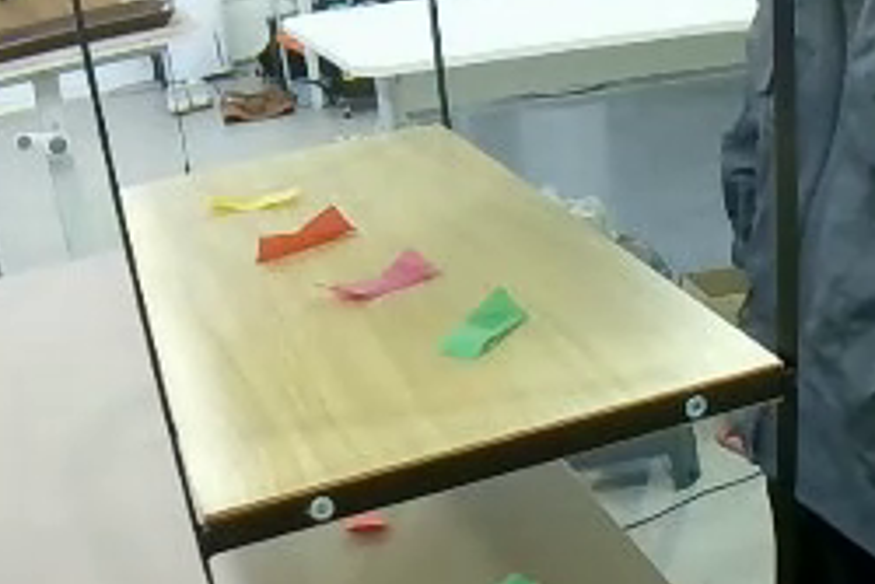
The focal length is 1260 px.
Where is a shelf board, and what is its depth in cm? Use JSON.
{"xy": [306, 400], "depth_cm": 43.5}
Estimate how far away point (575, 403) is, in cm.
41.9
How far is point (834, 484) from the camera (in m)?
0.649
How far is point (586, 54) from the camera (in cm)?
185.7
